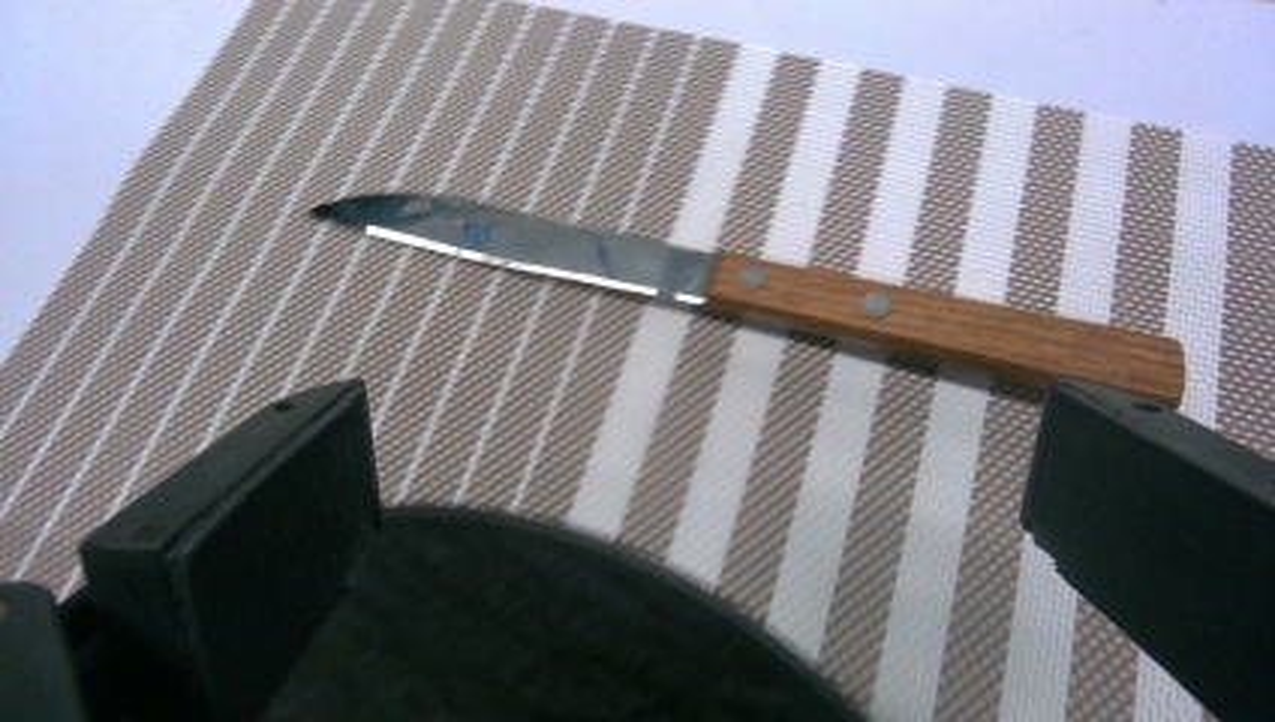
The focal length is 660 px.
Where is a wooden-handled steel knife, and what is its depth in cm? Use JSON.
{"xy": [1038, 350], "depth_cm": 13.3}
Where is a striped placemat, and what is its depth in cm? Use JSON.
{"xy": [804, 464], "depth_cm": 13.9}
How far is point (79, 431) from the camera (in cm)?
15.7
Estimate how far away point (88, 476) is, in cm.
15.2
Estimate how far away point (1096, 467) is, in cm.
7.8
